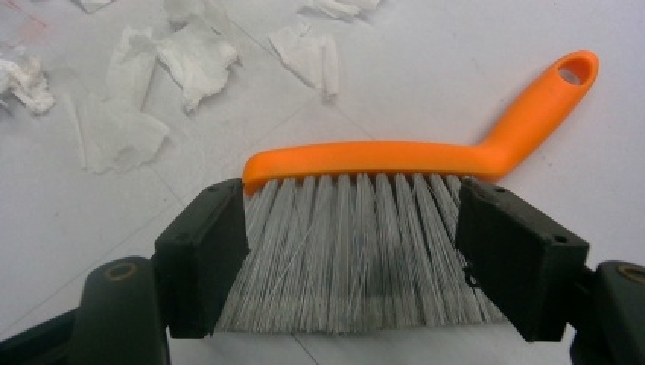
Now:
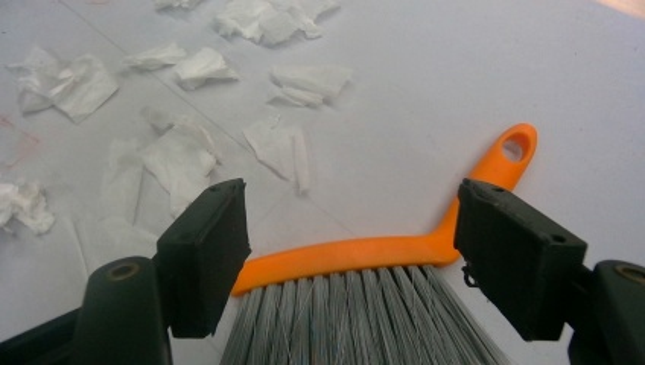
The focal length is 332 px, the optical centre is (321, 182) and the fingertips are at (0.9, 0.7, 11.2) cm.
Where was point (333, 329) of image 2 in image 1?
[358, 233]
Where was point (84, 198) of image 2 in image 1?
[89, 84]
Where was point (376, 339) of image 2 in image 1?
[406, 248]
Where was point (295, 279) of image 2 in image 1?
[317, 175]
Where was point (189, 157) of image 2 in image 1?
[208, 50]
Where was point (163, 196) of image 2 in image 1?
[175, 91]
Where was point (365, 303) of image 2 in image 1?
[396, 210]
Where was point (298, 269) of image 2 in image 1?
[322, 166]
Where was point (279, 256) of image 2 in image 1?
[300, 149]
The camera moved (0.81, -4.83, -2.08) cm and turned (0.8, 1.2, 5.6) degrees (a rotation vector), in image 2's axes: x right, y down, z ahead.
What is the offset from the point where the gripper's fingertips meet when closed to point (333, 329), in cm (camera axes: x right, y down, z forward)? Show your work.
Match in image 1: (358, 233)
Lens distortion: small
Corrected for the turn = (358, 233) rotated by (-0.8, -1.2, -5.6) degrees = (356, 234)
Disparity in y = 234 − 329 = -95 px
Pixels from centre = 234 − 182 = 52 px
Depth = (focal length × move down − pixels from centre × move ahead) / disparity = (332 × (-4.83) − 52 × (-2.08)) / (-95) = (-1603.56 − (-108.16)) / (-95) = -1495.4 / (-95) = 15.7 cm
Right of the camera = (x − centre x) × depth / focal length = (333 − 321) × 15.7 / 332 = 0.6 cm
Down from the camera = (y − centre y) × depth / focal length = (329 − 182) × 15.7 / 332 = 7.0 cm
From the fingertips = (right, down, depth) − fingertips = (0.6, 7.0, 15.7) − (0.9, 0.7, 11.2) = (-0.3, 6.3, 4.5) cm
Between the fingers? no
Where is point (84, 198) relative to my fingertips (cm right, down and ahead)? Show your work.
Match in image 1: (89, 84)
Lens distortion: small
Corrected for the turn = (89, 84) rotated by (-0.8, -1.2, -5.6) degrees = (71, 111)
Disparity in y = 111 − 198 = -87 px
Pixels from centre = 111 − 182 = -71 px
Depth = (focal length × move down − pixels from centre × move ahead) / disparity = (332 × (-4.83) − (-71) × (-2.08)) / (-87) = (-1603.56 − 147.68) / (-87) = -1751.24 / (-87) = 20.1 cm
Right of the camera ≈ -14.5 cm
Down from the camera ≈ 1.0 cm
From the fingertips = (right, down, depth) − fingertips = (-14.5, 1.0, 20.1) − (0.9, 0.7, 11.2) = (-15.4, 0.3, 8.9) cm
Between the fingers? no
